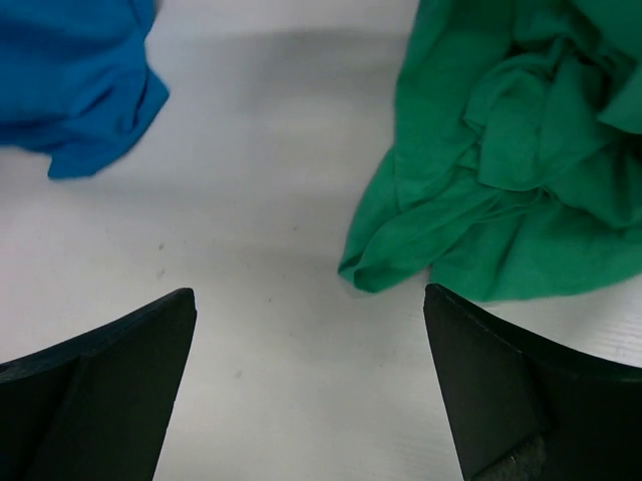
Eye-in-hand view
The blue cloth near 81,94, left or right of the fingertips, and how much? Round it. It's 26 cm left.
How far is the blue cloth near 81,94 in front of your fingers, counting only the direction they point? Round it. The blue cloth near 81,94 is 32 cm ahead.
